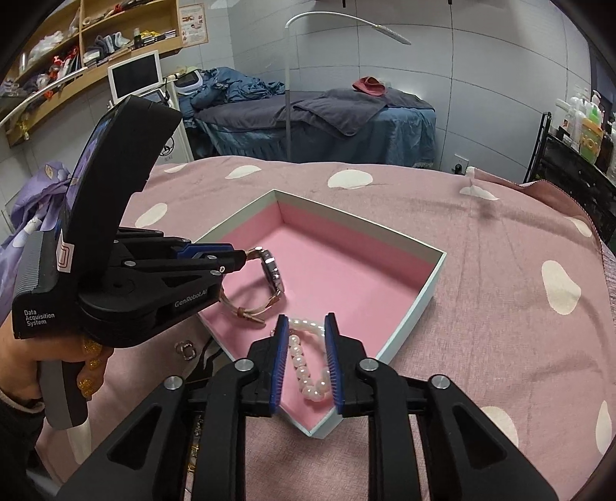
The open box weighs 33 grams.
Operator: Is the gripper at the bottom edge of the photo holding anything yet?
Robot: It doesn't appear to be; its jaws are open on either side of a pearl-like bracelet.
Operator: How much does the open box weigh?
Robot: 33 grams
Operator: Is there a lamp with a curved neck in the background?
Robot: Yes, there is.
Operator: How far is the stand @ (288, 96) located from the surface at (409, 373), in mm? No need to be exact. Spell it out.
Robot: Seven hundred fifty-one millimetres.
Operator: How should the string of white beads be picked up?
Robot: Grip it gently and lift it slowly so the string doesn't snap or snag.
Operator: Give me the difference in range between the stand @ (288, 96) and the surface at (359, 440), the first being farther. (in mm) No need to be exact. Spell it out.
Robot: Four hundred eighty-five millimetres.
